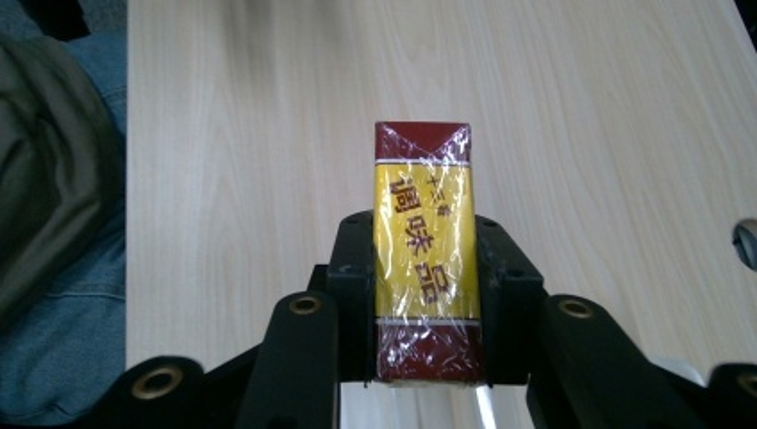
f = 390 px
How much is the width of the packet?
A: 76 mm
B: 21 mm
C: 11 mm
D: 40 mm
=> B
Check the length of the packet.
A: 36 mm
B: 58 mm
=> B
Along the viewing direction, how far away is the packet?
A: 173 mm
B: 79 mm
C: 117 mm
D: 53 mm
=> B
